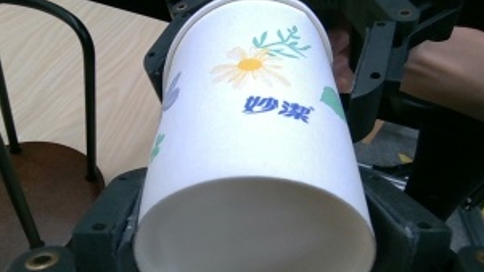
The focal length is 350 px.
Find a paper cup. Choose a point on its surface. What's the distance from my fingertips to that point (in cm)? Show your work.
Where the fingertips would meet: pixel (242, 194), depth ≈ 11.4 cm
Paper cup: pixel (256, 243), depth ≈ 6.8 cm
Ahead = object depth - fingertip depth = 6.8 - 11.4 = -4.6 cm
Right of the fingertips ≈ -0.1 cm
Down from the fingertips ≈ 0.7 cm
Distance = √(ahead² + right² + down²) = √((-4.6)² + (-0.1)² + 0.7²) = 4.7 cm
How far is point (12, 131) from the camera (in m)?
0.25
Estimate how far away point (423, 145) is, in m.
0.40
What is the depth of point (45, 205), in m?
0.24
